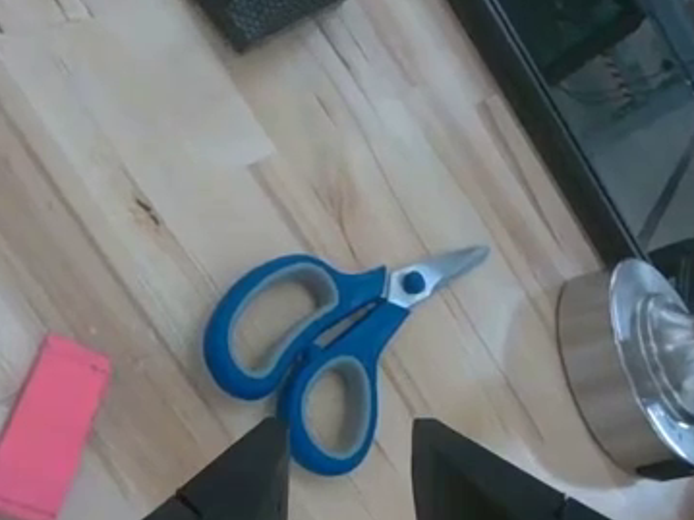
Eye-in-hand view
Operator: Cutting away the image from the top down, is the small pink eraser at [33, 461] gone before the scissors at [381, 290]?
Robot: no
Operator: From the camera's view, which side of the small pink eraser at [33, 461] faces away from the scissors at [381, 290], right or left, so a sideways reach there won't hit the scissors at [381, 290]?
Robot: left
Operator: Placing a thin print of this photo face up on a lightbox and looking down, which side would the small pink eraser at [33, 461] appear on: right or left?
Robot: left
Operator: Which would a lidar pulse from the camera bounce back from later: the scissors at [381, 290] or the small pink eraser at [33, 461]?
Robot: the scissors
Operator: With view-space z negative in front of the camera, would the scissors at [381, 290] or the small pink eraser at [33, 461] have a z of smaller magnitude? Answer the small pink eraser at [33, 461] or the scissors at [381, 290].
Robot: the small pink eraser
